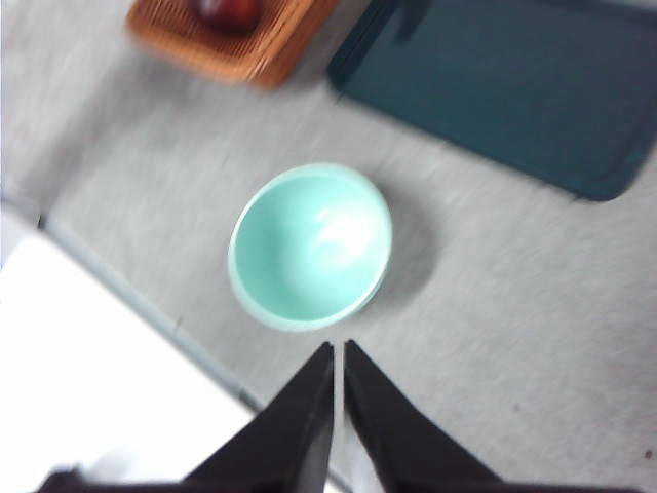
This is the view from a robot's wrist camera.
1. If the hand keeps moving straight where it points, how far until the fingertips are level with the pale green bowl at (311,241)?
Looks like 10.0 in.
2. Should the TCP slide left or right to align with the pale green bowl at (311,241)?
Left, as far as I can tell.
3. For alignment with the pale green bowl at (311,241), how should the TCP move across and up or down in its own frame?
You'd move 0.8 in left and 2.5 in down.
